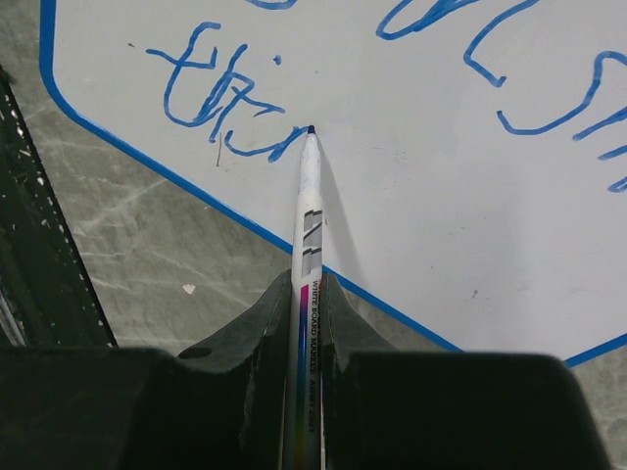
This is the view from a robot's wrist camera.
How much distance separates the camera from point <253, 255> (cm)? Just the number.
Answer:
32.1
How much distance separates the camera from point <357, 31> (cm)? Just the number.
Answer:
13.5
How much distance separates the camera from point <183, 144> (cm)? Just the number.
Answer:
17.6
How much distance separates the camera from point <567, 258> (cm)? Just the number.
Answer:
17.3
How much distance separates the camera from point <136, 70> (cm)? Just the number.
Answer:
16.0
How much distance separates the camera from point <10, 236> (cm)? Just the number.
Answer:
29.6
